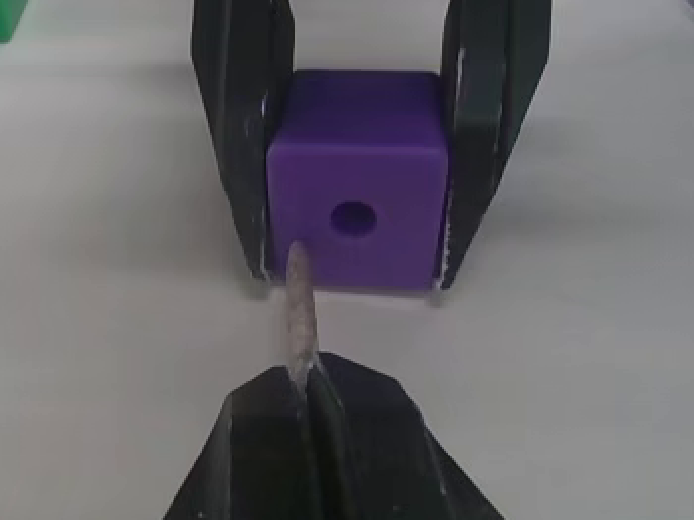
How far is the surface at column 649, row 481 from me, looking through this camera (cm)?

12.1cm.

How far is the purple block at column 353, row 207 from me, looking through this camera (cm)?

13.7cm.

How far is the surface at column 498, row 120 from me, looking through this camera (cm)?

12.9cm.

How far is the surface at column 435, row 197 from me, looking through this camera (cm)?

13.1cm.

